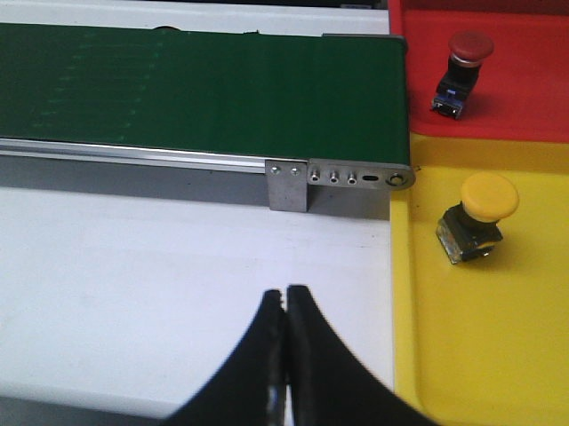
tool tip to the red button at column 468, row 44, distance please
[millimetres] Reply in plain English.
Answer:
Around 356 mm, I'd say.
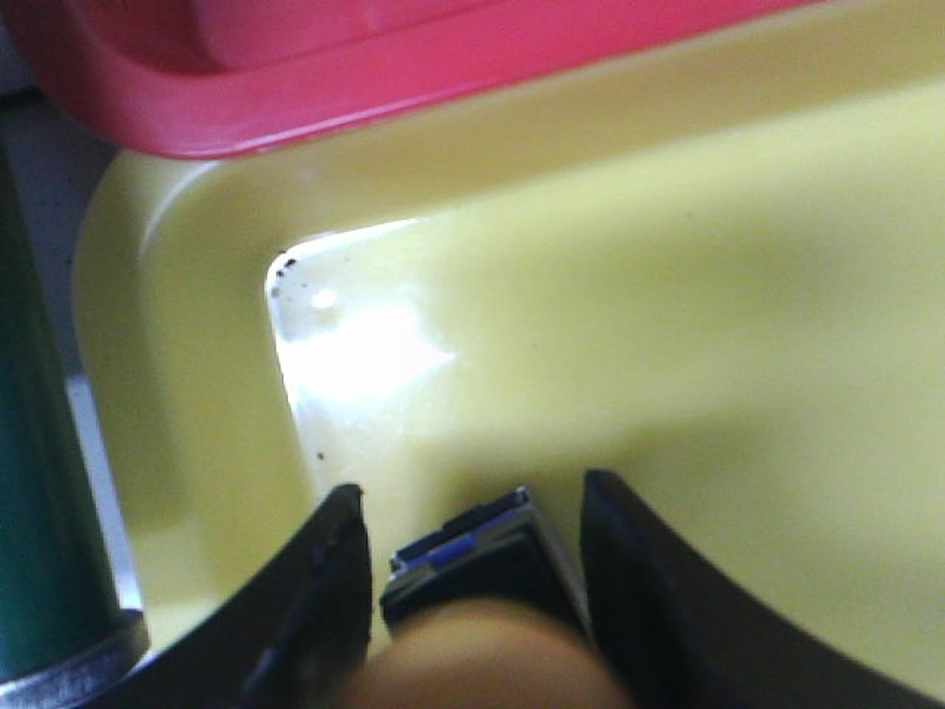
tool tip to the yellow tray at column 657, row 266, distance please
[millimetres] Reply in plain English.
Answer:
Around 70 mm, I'd say.
